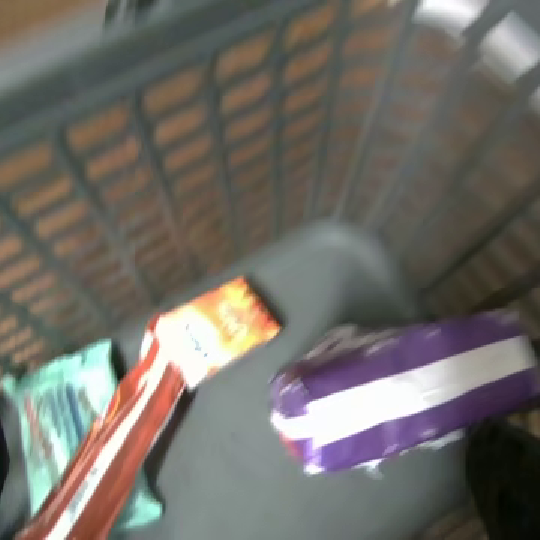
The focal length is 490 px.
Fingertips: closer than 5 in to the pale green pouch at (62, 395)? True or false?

False.

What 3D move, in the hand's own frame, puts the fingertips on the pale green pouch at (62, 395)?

Left 4.8 in, down 6.2 in, forward 7.7 in.

